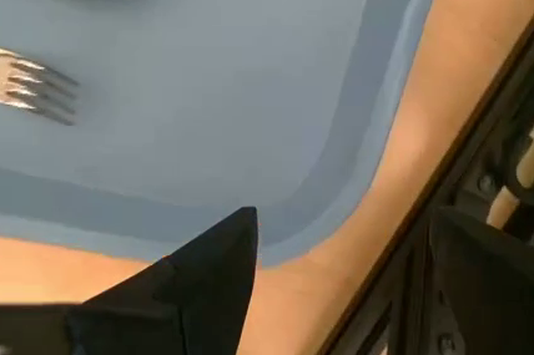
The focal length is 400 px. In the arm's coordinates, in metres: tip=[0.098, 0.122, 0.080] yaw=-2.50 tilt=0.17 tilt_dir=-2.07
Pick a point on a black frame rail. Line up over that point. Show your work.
Black frame rail: at (412, 234)
Spot straight below the gripper: (301, 145)
Gap right in the picture ~ 0.055 m
Gap up in the picture ~ -0.047 m
Picture right, in the arm's axes = (cos(yaw), sin(yaw)) = (cos(-2.50), sin(-2.50)) = (-0.801, -0.598)
Picture up, in the arm's axes = (-sin(yaw), cos(yaw)) = (0.598, -0.801)
Move = gap right * picture right + gap up * picture up = 0.055 * (-0.801, -0.598) + (-0.047) * (0.598, -0.801) = (-0.072, 0.005) m
New position = tip + move = (0.098, 0.122) + (-0.072, 0.005) = (0.026, 0.127) m
Distance to move = sqrt((-0.072)**2 + 0.005**2) = 0.072 m
Lined up before moving (within 0.02 m)? 0.072 >= 0.02, so no
